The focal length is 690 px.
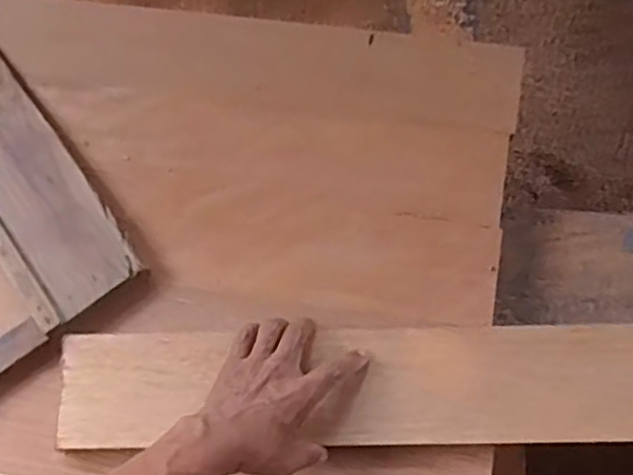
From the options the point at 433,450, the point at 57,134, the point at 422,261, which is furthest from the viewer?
the point at 57,134

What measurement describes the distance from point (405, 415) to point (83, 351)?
0.310 m

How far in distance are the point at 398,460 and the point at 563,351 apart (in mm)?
182

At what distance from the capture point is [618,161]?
39.93 inches

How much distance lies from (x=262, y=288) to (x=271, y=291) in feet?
0.033

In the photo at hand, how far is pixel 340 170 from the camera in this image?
727 millimetres

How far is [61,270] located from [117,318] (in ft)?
0.241

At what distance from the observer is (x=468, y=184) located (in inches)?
27.75

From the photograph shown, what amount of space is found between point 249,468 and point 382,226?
0.917 feet

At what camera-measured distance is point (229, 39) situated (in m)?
0.790

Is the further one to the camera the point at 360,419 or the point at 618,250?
the point at 618,250

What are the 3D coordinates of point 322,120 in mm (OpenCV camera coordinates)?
(6, -123, 753)

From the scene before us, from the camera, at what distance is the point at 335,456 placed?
0.618 meters

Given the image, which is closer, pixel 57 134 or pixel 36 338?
pixel 36 338

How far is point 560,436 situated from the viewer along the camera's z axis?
60.2 centimetres

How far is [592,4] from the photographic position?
3.391 ft

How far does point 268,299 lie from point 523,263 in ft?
0.886

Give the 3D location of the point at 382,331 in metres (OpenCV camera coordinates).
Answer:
(0.064, 0.090, 0.653)

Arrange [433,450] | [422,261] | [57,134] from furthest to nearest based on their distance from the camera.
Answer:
[57,134] → [422,261] → [433,450]

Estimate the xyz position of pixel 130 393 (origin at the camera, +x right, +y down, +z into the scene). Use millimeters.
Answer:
(-176, 148, 646)

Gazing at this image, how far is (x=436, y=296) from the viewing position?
664mm

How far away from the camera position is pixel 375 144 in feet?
2.412

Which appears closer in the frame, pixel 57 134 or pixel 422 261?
pixel 422 261
